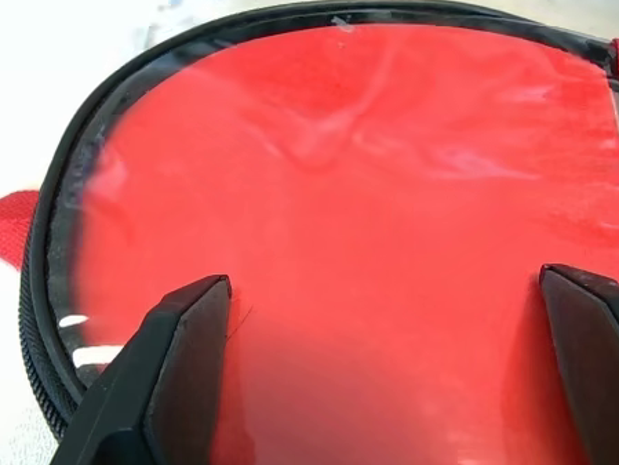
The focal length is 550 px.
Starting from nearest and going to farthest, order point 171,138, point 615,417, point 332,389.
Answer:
point 615,417
point 332,389
point 171,138

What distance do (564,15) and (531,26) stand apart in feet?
0.13

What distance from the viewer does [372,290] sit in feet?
0.41

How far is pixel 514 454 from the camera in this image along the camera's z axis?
0.338 feet

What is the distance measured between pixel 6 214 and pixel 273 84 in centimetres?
8.1

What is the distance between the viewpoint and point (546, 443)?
104 mm

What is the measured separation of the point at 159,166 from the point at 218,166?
0.052ft

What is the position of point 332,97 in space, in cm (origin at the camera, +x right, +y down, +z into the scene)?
(0.7, -3.9, 16.2)

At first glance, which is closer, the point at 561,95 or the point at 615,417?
the point at 615,417

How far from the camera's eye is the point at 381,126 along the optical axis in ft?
0.51

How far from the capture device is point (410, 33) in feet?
0.58

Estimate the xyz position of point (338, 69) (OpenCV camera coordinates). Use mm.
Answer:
(9, -49, 168)

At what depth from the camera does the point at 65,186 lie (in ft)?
0.47

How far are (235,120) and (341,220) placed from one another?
0.151ft

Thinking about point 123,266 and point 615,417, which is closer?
point 615,417

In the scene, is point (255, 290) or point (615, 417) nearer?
point (615, 417)

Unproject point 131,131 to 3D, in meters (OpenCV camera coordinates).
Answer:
(-0.049, -0.028, 0.157)

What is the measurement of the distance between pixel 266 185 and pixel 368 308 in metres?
0.04

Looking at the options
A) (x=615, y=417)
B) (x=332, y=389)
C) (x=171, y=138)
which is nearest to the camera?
(x=615, y=417)

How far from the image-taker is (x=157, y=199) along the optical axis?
0.473 ft

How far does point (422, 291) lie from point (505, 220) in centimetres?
3.0

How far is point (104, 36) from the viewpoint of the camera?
0.20 metres

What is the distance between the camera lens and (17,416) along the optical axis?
118 mm
